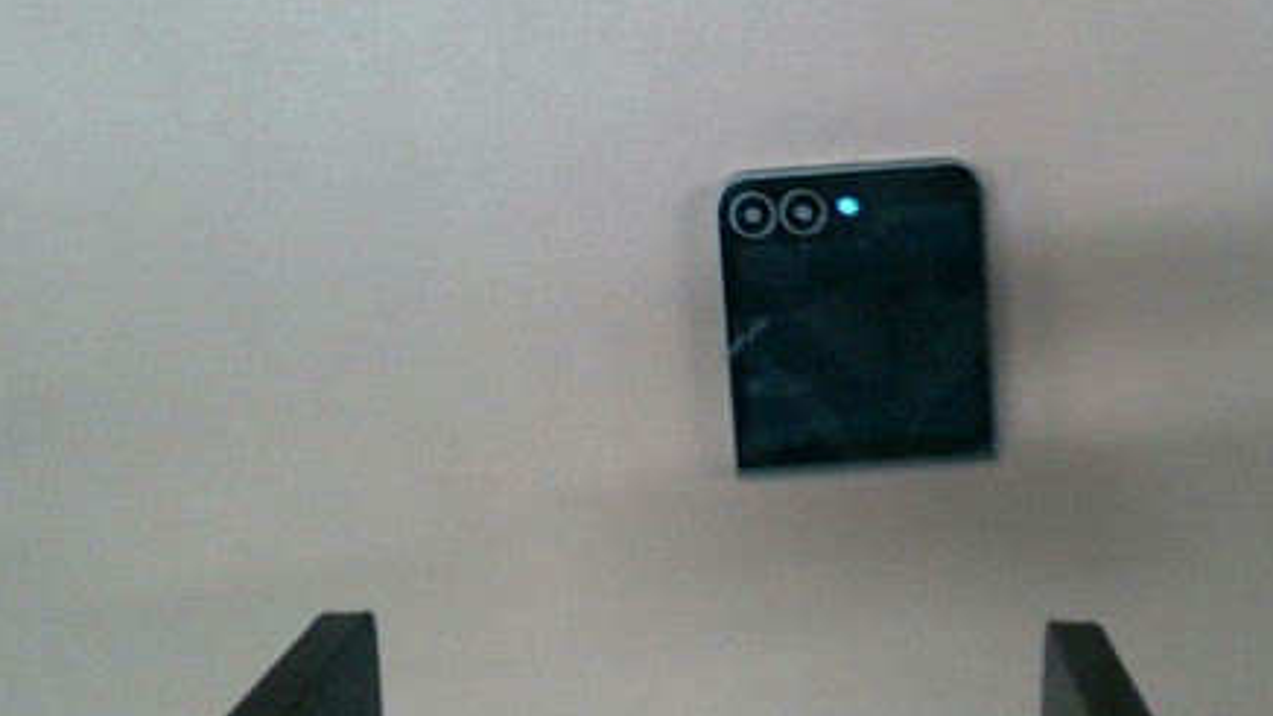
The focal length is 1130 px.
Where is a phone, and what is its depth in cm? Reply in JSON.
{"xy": [856, 270], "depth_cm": 30.8}
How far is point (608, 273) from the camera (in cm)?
31.5
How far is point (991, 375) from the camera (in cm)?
31.4
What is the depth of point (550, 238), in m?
0.314
